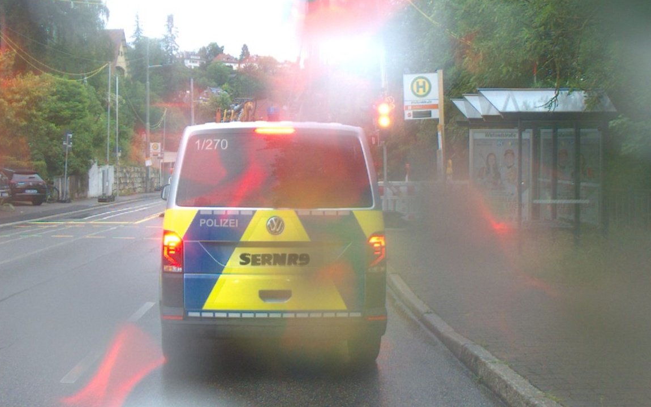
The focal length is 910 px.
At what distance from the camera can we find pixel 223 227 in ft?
23.0

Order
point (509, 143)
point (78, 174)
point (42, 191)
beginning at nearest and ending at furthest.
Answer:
point (509, 143)
point (42, 191)
point (78, 174)

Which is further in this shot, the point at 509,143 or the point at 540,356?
the point at 509,143

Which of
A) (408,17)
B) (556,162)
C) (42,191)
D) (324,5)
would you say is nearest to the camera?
(556,162)

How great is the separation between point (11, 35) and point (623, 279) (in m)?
45.0

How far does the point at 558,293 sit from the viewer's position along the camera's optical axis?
11490 mm

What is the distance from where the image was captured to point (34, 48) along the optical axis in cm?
4714

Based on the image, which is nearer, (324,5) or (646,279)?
(646,279)

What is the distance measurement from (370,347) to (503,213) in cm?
1267

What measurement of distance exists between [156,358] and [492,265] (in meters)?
8.41

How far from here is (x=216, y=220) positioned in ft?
22.9

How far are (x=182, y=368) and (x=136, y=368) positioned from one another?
0.35 metres

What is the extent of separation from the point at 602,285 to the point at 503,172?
25.1 feet

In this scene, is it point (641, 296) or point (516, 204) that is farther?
point (516, 204)

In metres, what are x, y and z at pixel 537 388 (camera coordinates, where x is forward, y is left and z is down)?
(6.30, -1.42, 1.18)

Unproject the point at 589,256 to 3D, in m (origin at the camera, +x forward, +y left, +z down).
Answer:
(13.12, -3.66, 0.70)

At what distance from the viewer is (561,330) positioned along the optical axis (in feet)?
28.9

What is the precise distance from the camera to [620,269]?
486 inches

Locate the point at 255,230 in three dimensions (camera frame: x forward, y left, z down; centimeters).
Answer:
(696, 53, 20)

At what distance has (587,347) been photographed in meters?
7.79

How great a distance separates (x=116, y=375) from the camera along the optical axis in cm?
677

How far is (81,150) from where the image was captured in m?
42.7

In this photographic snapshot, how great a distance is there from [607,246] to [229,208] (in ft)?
26.6
